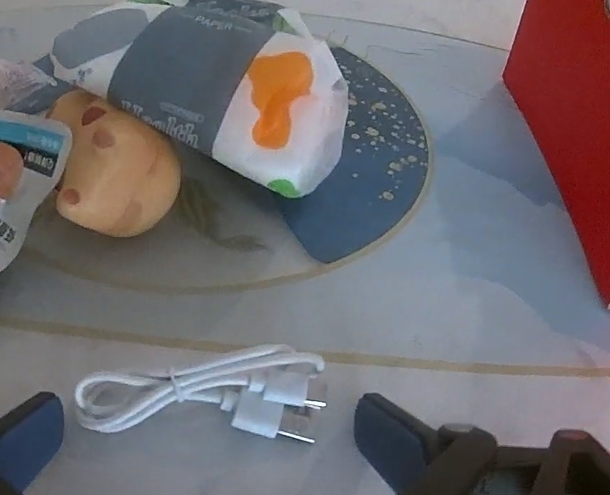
Which of the spot at (511, 170) and the spot at (552, 406) is at the greater distance from the camera? Answer: spot at (511, 170)
How far is the spot at (160, 89) from where the picture was taken, in centimeters? Answer: 17.2
Is it the spot at (265, 401) or the spot at (328, 181) that's farther from the camera? Answer: spot at (328, 181)
